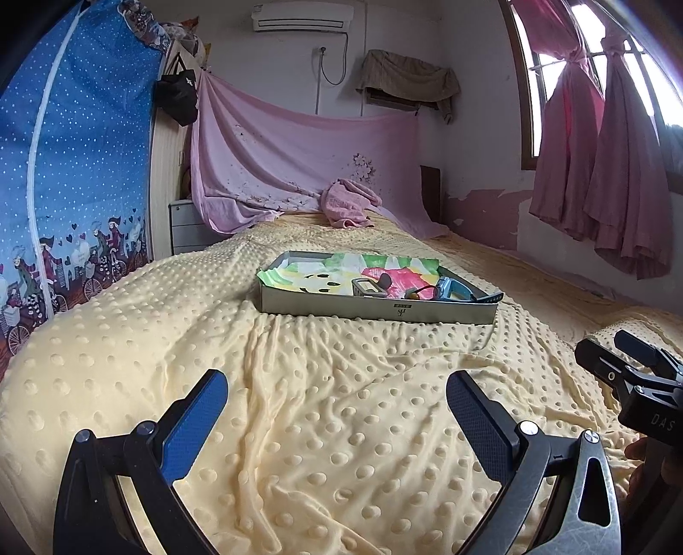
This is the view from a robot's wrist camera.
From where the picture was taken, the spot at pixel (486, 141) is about 1.282 m away.
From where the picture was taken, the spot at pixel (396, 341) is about 0.301 m away.
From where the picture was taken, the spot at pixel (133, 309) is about 0.208 m away.
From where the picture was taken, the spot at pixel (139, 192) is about 0.851 m away.
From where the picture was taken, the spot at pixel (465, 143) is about 1.511 m away.
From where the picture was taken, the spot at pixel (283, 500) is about 0.122 m away.
